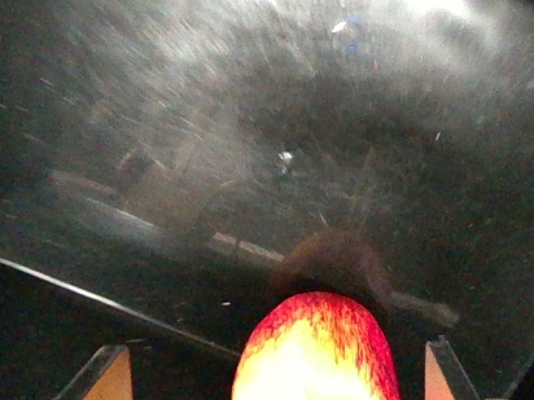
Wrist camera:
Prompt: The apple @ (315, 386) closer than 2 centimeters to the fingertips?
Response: no

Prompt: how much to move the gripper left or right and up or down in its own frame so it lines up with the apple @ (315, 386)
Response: right 1.1 centimeters; down 2.5 centimeters

